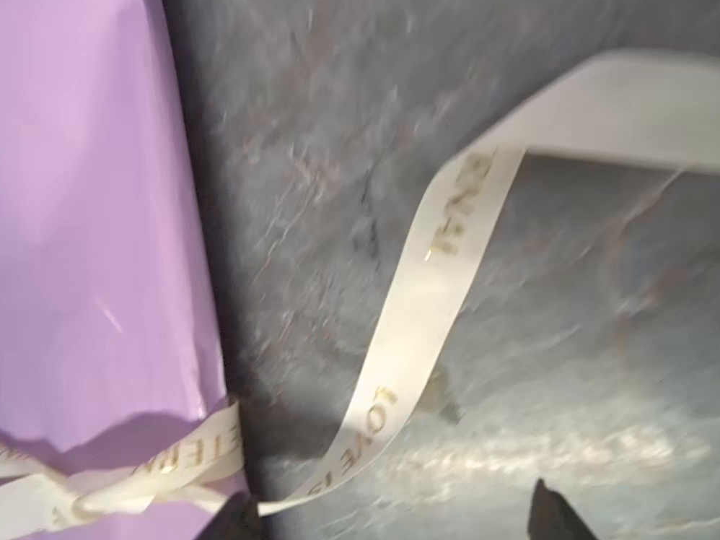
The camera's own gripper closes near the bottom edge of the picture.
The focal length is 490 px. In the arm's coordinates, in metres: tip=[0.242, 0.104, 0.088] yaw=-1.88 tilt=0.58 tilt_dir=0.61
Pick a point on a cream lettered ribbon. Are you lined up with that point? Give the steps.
Cream lettered ribbon: at (639, 108)
Spot straight below the gripper: (495, 373)
Gap right in the image ≈ 0.039 m
Gap up in the image ≈ 0.079 m
Image right, in the arm's axes = (cos(yaw), sin(yaw)) = (cos(-1.88), sin(-1.88)) = (-0.304, -0.953)
Image up, in the arm's axes = (-sin(yaw), cos(yaw)) = (0.953, -0.304)
Move = gap right × image right + gap up × image up = 0.039 × (-0.304, -0.953) + 0.079 × (0.953, -0.304) = (0.063, -0.061) m
New position = tip + move = (0.242, 0.104) + (0.063, -0.061) = (0.305, 0.043) m
Distance to move = √(0.063² + (-0.061)²) = 0.088 m
Lined up (within 0.02 m)? 0.088 ≥ 0.02, so no
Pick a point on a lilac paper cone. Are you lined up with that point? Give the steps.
Lilac paper cone: at (19, 265)
Spot straight below the gripper: (495, 373)
Gap right in the image ≈ -0.226 m
Gap up in the image ≈ 0.021 m
Image right, in the arm's axes = (cos(yaw), sin(yaw)) = (cos(-1.88), sin(-1.88)) = (-0.304, -0.953)
Image up, in the arm's axes = (-sin(yaw), cos(yaw)) = (0.953, -0.304)
Move = gap right × image right + gap up × image up = -0.226 × (-0.304, -0.953) + 0.021 × (0.953, -0.304) = (0.089, 0.209) m
New position = tip + move = (0.242, 0.104) + (0.089, 0.209) = (0.331, 0.313) m
Distance to move = √(0.089² + 0.209²) = 0.227 m
Lined up (within 0.02 m)? 0.227 ≥ 0.02, so no
